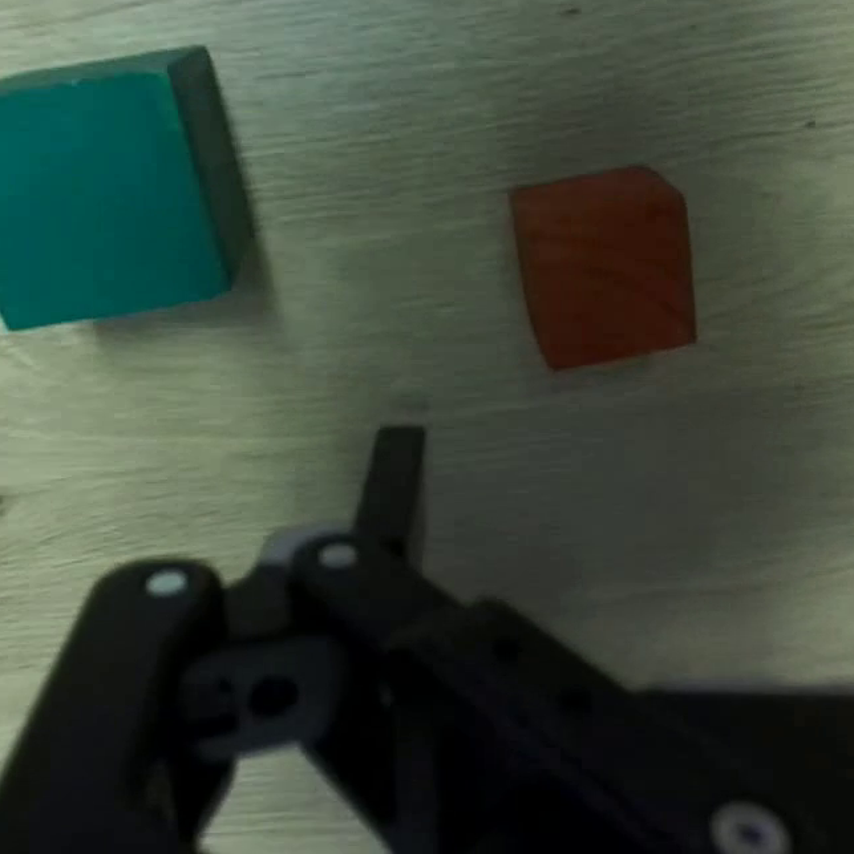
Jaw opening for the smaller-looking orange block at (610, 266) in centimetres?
4.5 centimeters
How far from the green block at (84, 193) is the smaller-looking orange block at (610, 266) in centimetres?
12.6 centimeters
